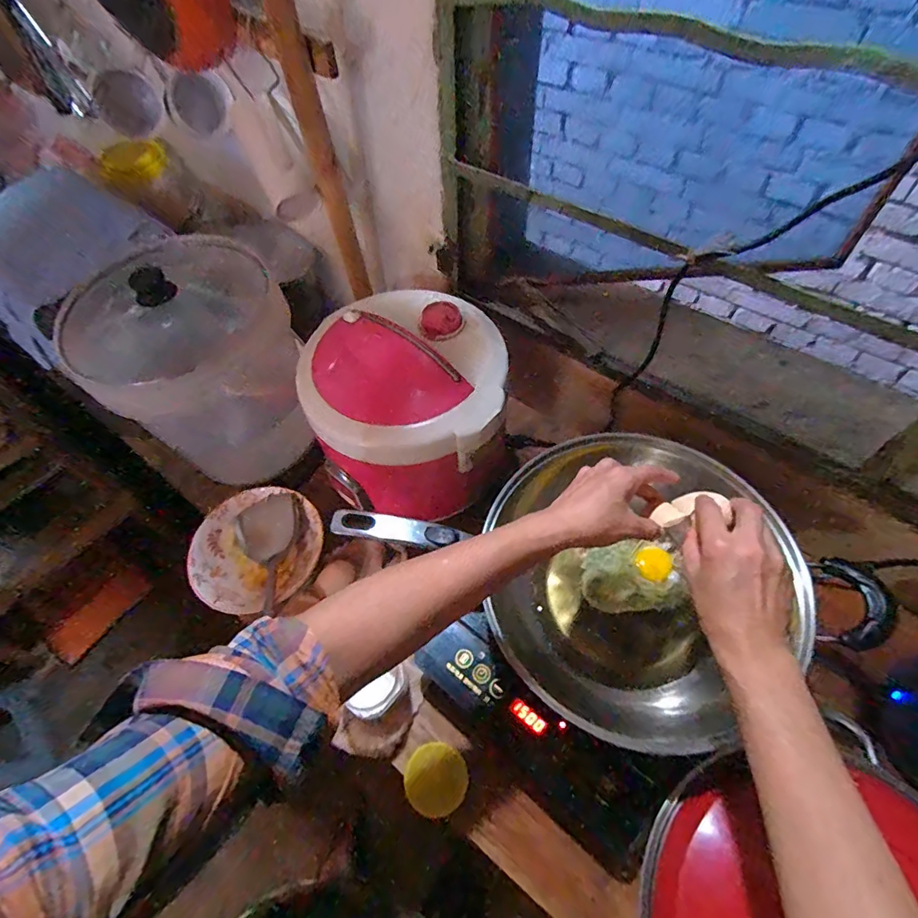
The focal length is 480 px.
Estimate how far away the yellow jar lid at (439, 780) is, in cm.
52.7
